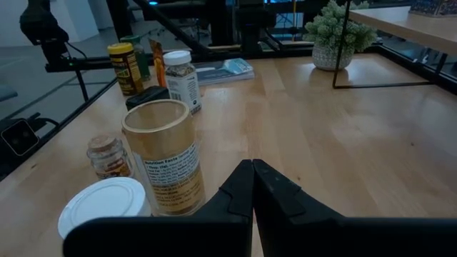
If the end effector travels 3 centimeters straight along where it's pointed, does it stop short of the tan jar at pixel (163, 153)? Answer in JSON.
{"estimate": true}
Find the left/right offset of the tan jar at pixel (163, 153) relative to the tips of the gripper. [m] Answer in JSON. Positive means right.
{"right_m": -0.066}
